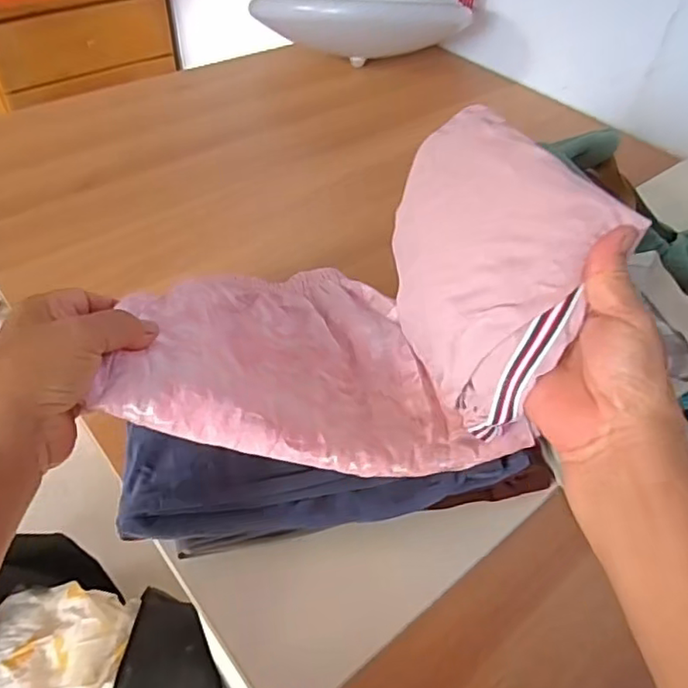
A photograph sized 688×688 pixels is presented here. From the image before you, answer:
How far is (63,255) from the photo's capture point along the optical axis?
2.014 feet

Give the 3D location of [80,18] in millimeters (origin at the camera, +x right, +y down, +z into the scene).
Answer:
(-689, -851, 1569)

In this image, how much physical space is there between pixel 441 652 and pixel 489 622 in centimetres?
3.7

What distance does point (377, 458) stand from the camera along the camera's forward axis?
0.369 metres

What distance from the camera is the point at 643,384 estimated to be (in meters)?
0.290

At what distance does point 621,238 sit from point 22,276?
527mm

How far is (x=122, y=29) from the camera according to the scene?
1.656 meters

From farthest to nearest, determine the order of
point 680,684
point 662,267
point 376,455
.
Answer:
point 662,267
point 376,455
point 680,684

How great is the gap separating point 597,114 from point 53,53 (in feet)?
4.457

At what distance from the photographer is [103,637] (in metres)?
0.745

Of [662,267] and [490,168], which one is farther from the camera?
[662,267]

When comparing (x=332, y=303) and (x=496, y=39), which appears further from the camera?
(x=496, y=39)

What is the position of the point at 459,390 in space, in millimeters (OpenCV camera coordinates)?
(71, 28, 371)

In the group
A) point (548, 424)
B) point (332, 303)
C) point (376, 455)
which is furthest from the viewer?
point (332, 303)

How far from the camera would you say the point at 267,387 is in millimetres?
384

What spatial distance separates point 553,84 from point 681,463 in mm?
814

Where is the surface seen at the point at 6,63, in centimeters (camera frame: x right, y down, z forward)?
(-84.5, -70.3, 150.3)

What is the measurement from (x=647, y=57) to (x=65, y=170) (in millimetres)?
766

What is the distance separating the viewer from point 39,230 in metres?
0.634

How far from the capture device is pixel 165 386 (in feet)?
1.070

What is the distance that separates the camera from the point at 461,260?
0.349 metres

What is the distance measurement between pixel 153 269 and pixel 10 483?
0.367 meters

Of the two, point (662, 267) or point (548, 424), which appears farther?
point (662, 267)
